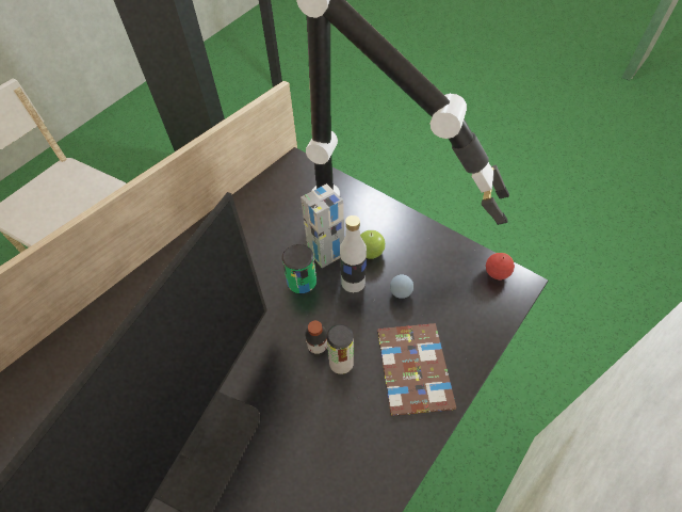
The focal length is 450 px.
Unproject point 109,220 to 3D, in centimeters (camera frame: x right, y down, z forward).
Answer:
(-53.5, -8.2, 103.8)

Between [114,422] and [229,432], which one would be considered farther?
[229,432]

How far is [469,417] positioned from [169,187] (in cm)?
137.6

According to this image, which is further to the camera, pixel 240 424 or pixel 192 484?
pixel 240 424

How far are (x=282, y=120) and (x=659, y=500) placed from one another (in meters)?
1.21

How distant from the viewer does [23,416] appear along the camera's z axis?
3.100ft

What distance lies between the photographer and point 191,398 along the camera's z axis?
0.79m

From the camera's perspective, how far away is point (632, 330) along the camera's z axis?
77.20 inches

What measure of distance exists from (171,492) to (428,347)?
59.0 cm

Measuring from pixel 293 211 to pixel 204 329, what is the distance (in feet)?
1.94

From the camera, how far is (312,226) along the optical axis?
3.478 feet

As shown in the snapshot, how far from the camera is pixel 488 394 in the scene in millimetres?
1806

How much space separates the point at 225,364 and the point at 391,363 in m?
0.35

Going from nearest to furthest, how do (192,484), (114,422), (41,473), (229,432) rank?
(41,473), (114,422), (192,484), (229,432)

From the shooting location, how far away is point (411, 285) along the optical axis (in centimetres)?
106.6

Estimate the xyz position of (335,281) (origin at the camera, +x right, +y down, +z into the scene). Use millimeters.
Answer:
(-15, 63, 1134)

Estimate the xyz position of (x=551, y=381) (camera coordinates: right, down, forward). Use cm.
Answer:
(85.7, 51.0, 183.1)

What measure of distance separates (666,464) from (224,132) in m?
1.12

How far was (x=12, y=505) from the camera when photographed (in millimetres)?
483

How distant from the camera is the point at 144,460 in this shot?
0.70 meters

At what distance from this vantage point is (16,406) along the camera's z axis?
3.143 feet

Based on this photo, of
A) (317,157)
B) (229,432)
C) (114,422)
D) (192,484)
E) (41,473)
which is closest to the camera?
(41,473)

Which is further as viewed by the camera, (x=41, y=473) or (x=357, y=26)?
(x=357, y=26)
